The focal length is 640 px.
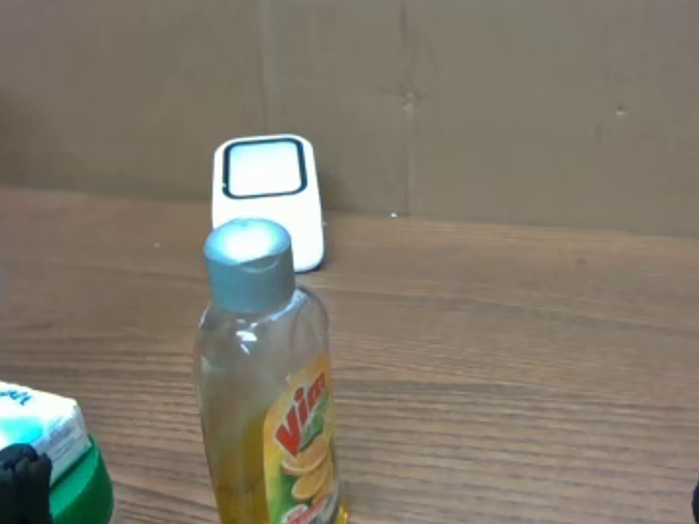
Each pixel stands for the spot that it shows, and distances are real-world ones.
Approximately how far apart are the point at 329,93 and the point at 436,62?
0.363ft

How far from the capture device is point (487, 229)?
0.61 m

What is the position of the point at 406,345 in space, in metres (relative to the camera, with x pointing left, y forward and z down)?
(-0.041, 0.448, 0.059)

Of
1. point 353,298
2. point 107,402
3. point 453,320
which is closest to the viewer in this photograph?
point 107,402

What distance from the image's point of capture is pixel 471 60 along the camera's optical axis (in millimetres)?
566

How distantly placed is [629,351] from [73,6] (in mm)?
631

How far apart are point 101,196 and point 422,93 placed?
1.312ft

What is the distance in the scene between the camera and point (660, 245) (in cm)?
55.8

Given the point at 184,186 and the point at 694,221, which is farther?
the point at 184,186

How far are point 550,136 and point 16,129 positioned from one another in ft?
2.00

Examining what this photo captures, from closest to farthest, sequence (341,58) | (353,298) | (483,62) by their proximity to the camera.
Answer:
(353,298) → (483,62) → (341,58)

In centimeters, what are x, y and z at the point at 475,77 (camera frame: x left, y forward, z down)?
(-11.6, 57.2, -16.8)

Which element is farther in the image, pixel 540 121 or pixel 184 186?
pixel 184 186

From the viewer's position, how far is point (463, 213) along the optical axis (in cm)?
63.4

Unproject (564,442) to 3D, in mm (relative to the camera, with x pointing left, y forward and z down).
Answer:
(-121, 352, 101)

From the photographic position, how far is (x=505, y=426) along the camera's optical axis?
36.7 centimetres

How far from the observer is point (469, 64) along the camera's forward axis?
0.57 m

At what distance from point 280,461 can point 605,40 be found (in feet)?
1.48

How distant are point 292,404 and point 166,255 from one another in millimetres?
394

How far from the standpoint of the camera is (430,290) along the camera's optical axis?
1.689ft

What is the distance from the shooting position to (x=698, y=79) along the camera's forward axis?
51.3cm

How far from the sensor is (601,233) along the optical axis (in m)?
0.59

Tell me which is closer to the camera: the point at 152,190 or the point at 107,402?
the point at 107,402
